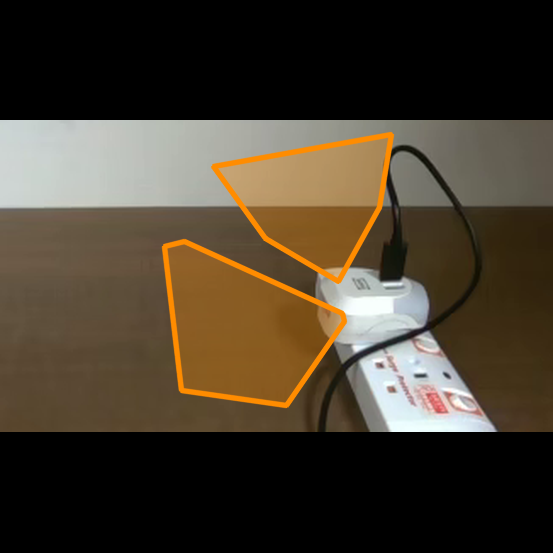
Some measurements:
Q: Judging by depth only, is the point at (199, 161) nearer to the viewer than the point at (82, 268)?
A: no
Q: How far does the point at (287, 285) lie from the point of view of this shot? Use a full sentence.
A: Along the camera's viewing axis, the point at (287, 285) is 49.1 cm out.
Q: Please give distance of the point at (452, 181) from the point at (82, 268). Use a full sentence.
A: A string stretched from the point at (452, 181) to the point at (82, 268) would measure 43.6 cm.
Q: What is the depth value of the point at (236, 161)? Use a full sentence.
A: The point at (236, 161) is at a depth of 60.9 cm.
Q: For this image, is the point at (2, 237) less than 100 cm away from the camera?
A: yes
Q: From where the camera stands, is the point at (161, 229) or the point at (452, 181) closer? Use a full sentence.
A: Comparing how far the point at (161, 229) and the point at (452, 181) are from the camera, the nearer is the point at (161, 229).
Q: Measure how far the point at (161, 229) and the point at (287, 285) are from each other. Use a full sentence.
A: Between the point at (161, 229) and the point at (287, 285), the distance is 15.9 cm.
